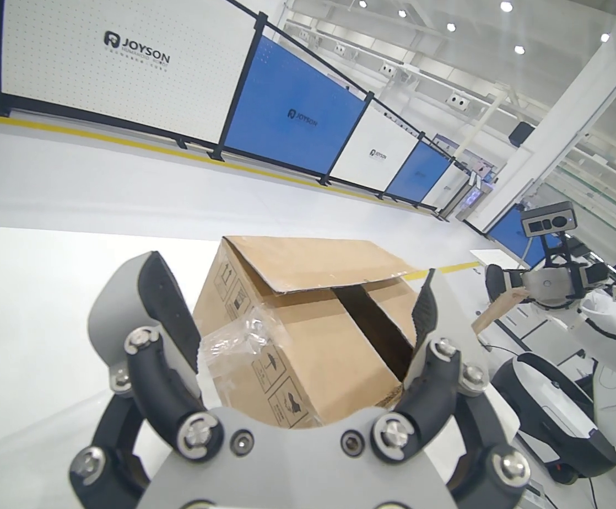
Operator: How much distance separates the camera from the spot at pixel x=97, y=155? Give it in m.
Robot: Approximately 1.561m.
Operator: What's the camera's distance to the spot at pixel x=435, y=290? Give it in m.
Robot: Approximately 0.110m.
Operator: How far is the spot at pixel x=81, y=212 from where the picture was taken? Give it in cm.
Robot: Approximately 120.1cm.
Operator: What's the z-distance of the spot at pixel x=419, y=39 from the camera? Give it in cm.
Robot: Approximately 579.4cm.
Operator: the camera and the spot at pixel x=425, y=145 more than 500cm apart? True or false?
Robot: False.
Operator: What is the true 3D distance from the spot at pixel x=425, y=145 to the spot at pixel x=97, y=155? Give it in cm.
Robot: Approximately 372.9cm.
